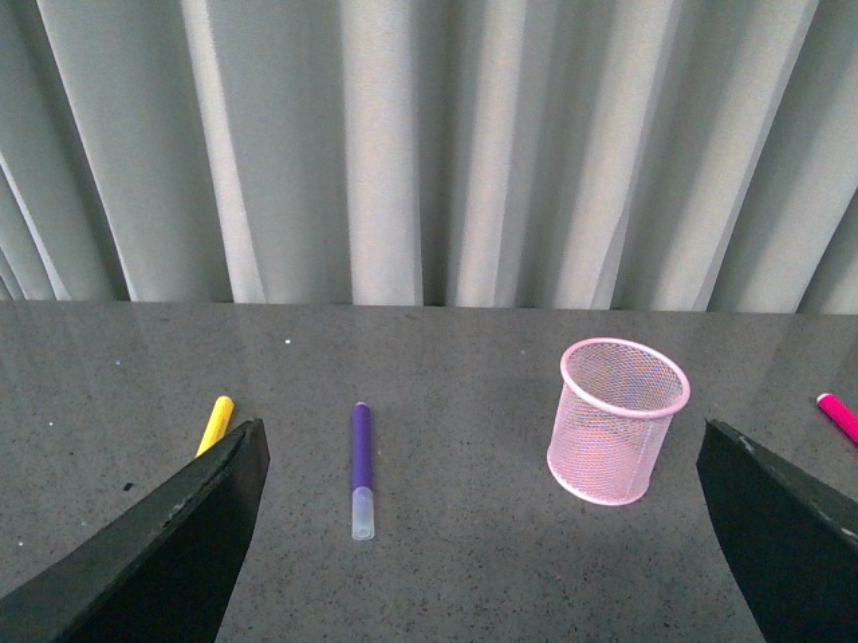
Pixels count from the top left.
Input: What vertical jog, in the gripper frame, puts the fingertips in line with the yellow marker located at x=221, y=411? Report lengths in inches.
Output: Shift 8.8 inches down.
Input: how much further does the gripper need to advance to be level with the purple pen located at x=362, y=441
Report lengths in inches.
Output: 10.2 inches or so.
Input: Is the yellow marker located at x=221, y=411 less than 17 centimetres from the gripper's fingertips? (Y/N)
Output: N
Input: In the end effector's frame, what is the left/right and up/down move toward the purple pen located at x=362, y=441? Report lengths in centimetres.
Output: Move the gripper 6.3 centimetres to the left and 23.0 centimetres down.
